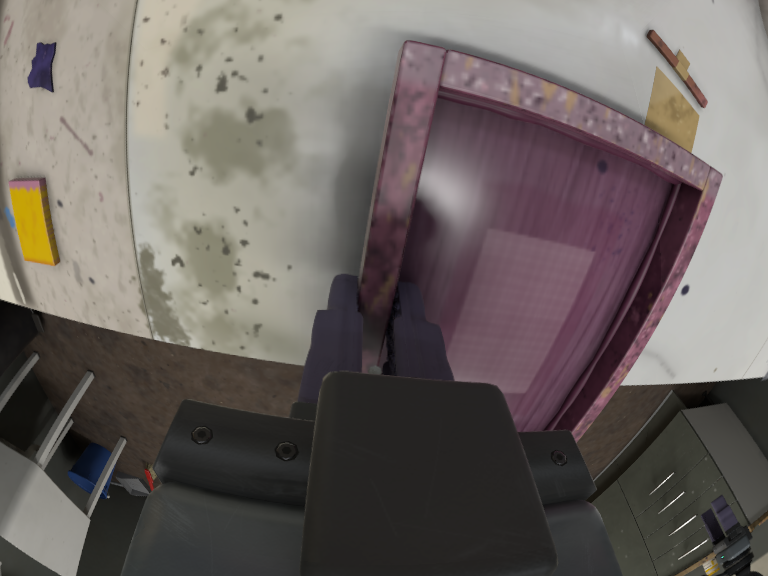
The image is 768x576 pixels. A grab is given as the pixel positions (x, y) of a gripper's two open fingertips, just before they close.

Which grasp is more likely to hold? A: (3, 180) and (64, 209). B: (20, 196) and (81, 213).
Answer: A

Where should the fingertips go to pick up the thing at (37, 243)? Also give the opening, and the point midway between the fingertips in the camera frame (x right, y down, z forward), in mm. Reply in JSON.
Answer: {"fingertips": [[12, 218], [61, 222]], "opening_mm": 61, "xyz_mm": [-233, -45, 150]}

